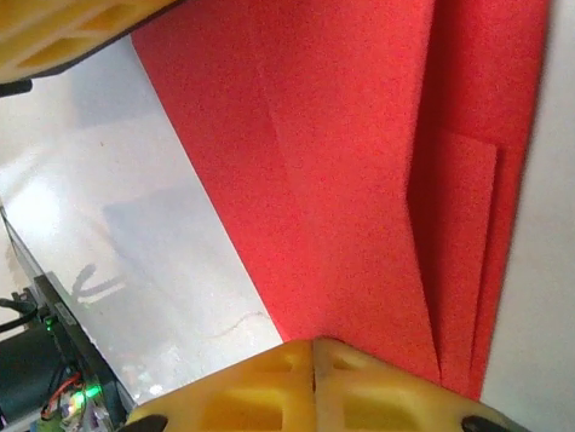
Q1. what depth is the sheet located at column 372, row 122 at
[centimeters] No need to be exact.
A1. Approximately 6 cm.

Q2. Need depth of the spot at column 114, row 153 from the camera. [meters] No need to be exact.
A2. Around 0.16 m.

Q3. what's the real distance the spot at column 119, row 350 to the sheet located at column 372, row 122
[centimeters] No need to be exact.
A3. It's about 26 cm.

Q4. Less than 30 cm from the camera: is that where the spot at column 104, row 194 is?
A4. Yes

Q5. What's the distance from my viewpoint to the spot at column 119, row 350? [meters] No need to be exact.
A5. About 0.28 m.

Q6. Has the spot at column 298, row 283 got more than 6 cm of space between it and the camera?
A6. Yes

